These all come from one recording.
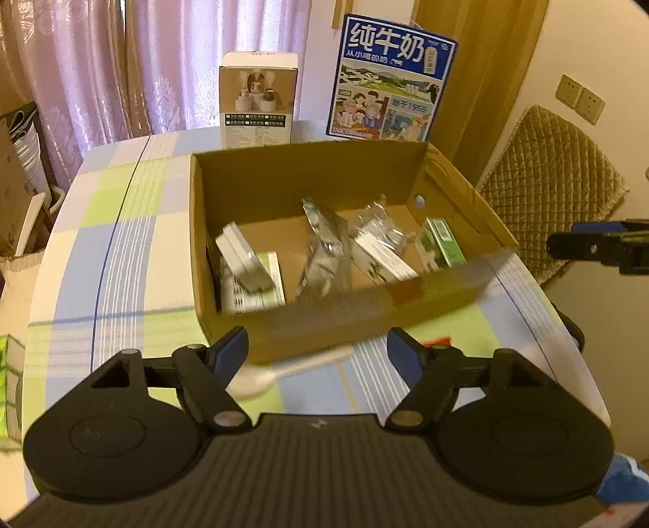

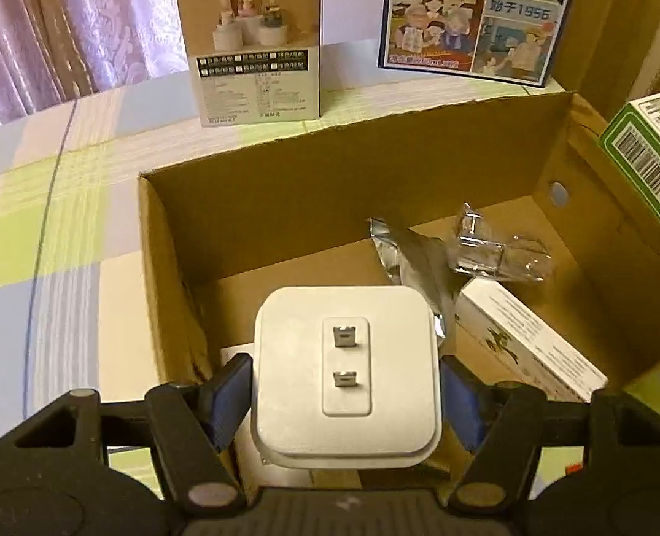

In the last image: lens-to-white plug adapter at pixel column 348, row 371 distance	13.4 centimeters
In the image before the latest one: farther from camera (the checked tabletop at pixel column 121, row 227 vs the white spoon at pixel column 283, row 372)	The checked tabletop
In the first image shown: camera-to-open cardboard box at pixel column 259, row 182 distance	37.7 centimeters
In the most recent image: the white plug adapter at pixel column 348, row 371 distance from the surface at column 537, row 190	35.1 centimeters
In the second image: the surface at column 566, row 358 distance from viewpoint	28.4 centimeters
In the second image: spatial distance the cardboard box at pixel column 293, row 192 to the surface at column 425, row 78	32.6 centimeters
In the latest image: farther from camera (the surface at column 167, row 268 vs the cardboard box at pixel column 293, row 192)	The cardboard box at pixel column 293, row 192
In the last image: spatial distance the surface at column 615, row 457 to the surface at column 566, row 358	25.3 centimeters
